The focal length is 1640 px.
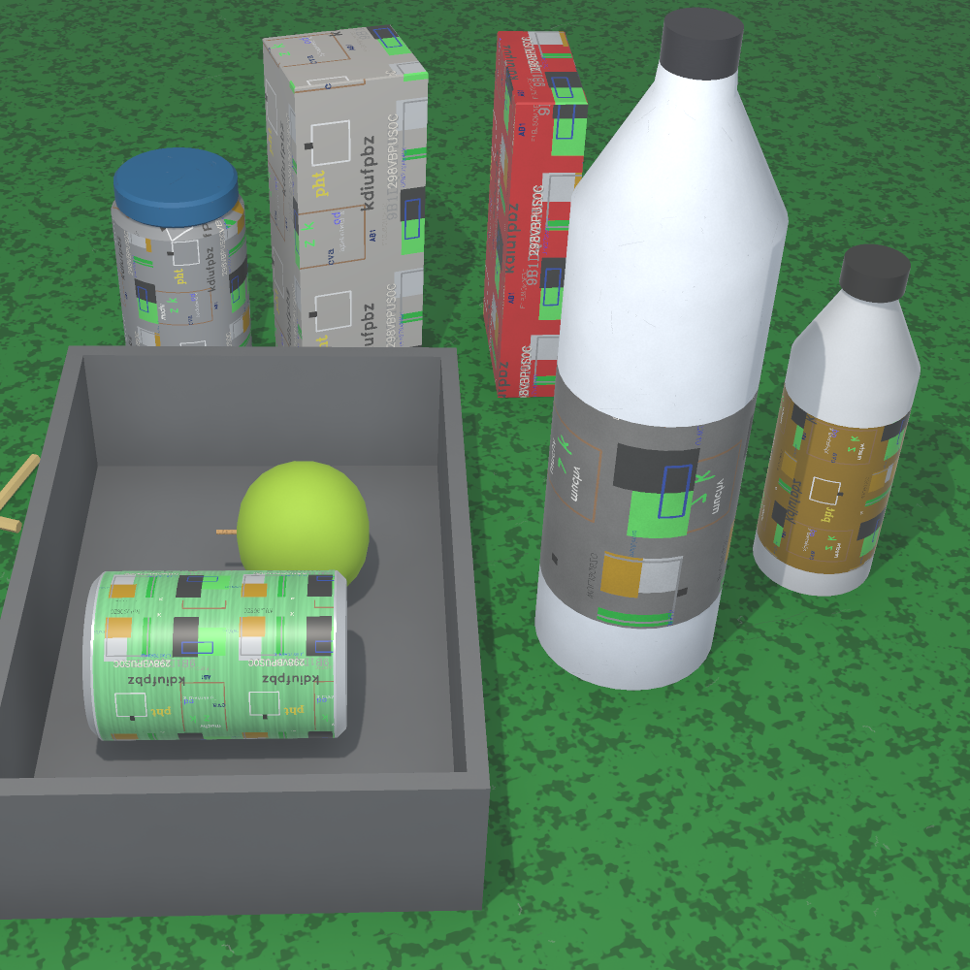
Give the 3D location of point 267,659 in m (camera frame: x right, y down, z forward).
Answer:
(-0.092, 0.073, 0.691)

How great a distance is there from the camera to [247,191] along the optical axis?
1.133 m

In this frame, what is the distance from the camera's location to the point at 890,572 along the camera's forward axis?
2.791ft

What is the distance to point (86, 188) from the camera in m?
1.127

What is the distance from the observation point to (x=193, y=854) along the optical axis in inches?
25.29

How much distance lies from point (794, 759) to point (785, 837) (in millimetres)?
47

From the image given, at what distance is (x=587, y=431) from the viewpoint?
697 mm

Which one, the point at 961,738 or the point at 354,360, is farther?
the point at 354,360

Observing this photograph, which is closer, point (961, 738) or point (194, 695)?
point (194, 695)

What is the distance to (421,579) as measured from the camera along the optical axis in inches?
32.53

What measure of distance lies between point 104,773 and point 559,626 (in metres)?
0.217

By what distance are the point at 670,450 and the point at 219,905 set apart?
0.262m

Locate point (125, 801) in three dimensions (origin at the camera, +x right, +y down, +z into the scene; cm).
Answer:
(-13.6, 12.0, 62.1)

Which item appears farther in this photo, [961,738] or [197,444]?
[197,444]

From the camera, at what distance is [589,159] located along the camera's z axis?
46.93 inches

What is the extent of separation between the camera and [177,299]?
0.884 m

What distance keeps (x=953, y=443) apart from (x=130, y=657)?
1.629 ft
